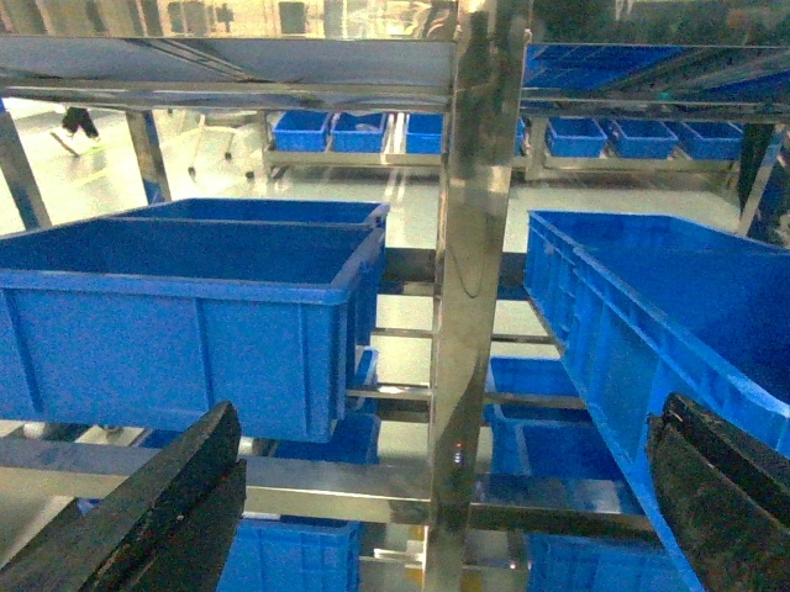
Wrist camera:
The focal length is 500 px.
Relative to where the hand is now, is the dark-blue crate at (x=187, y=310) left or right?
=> left
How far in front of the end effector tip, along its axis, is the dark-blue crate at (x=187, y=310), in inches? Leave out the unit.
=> 12.9
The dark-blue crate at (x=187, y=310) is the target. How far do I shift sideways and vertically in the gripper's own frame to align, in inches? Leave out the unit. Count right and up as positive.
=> (-8.4, -6.7)
